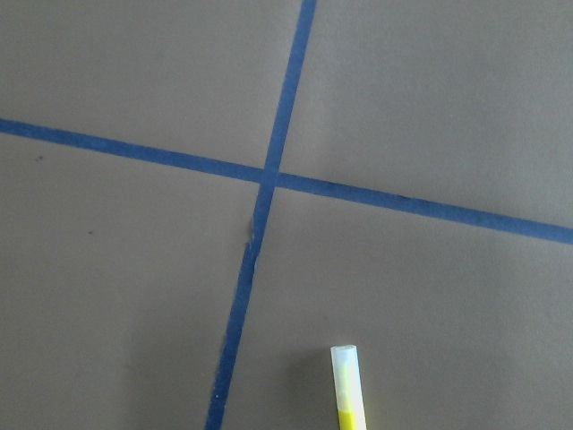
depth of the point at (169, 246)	27 cm
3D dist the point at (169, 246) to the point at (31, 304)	10 cm
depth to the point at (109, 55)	29 cm
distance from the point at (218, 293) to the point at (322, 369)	8 cm
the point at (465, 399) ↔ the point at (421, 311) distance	6 cm
